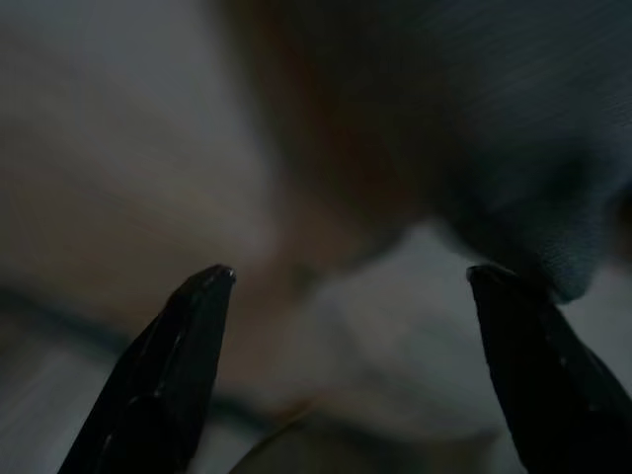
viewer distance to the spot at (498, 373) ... 3.6 inches.
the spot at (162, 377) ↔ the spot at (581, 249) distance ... 3.5 inches.
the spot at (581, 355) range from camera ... 2.8 inches.
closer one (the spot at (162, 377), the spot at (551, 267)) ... The spot at (162, 377).
